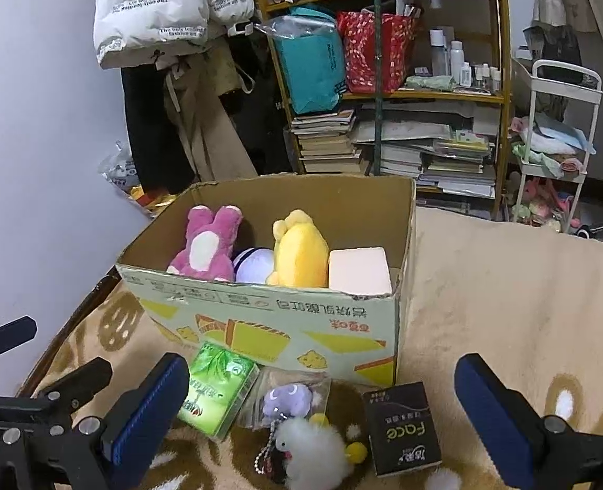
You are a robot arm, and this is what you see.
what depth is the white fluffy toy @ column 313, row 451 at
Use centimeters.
about 18.2 centimeters
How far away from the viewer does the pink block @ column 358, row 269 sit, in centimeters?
about 26.6 centimeters
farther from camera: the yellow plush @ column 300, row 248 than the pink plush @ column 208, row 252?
no
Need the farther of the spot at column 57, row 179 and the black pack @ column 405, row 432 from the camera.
the spot at column 57, row 179
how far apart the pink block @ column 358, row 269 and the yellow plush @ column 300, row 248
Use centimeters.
about 5.2 centimeters
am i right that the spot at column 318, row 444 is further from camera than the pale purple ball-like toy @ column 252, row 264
no
